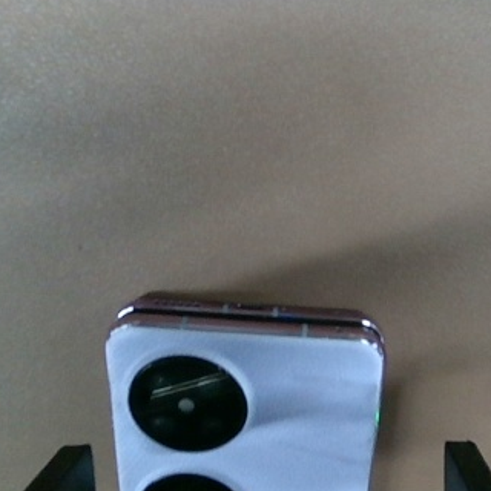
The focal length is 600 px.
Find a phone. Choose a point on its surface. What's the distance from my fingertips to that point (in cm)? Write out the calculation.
Where the fingertips would meet: pixel (270, 453), depth ≈ 16.4 cm
Phone: pixel (246, 404), depth ≈ 15.8 cm
Ahead = object depth − fingertip depth = 15.8 − 16.4 = -0.6 cm
Right of the fingertips ≈ -0.6 cm
Down from the fingertips ≈ -1.5 cm
Straight-line distance = √(ahead² + right² + down²) = √((-0.6)² + (-0.6)² + (-1.5)²) = 1.7 cm
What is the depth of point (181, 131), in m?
0.148
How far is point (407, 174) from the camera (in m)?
0.150
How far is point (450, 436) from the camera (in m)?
0.180
